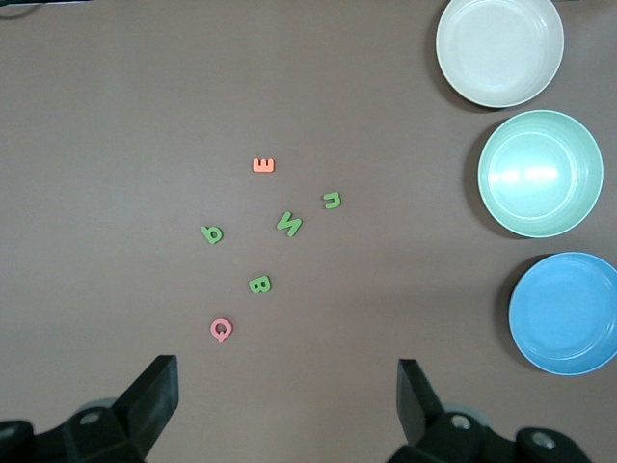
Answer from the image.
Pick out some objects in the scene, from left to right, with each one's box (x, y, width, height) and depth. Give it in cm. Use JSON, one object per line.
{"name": "green letter", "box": [201, 227, 22, 17], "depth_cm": 60.1}
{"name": "green letter", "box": [249, 276, 22, 18], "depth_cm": 60.4}
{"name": "orange letter", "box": [253, 158, 22, 15], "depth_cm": 59.3}
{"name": "green letter", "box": [277, 211, 25, 26], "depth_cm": 59.6}
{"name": "green letter", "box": [323, 192, 18, 17], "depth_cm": 59.6}
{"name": "white plate", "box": [436, 0, 128, 108], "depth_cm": 59.2}
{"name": "mint green bowl", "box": [478, 110, 126, 128], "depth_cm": 59.7}
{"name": "blue plate", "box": [509, 253, 108, 122], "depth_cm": 60.2}

